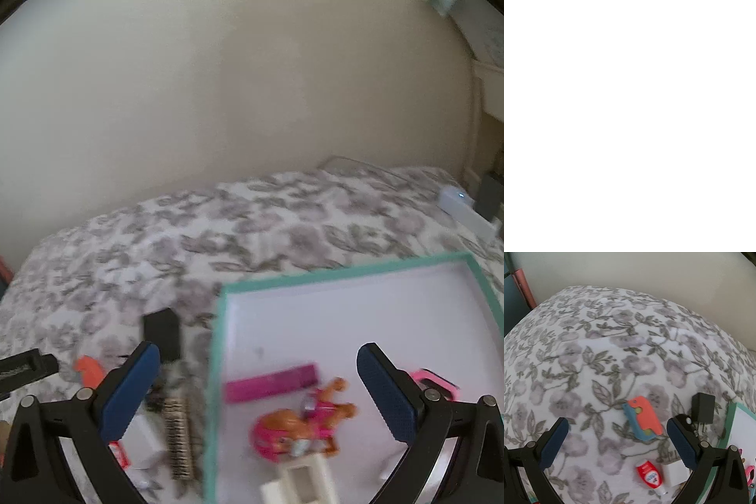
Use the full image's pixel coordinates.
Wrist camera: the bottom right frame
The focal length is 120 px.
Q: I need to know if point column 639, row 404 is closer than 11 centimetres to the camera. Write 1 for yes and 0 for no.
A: 0
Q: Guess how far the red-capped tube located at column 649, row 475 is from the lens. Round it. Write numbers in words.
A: Fourteen centimetres
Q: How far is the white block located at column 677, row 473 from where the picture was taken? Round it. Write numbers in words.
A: Thirteen centimetres
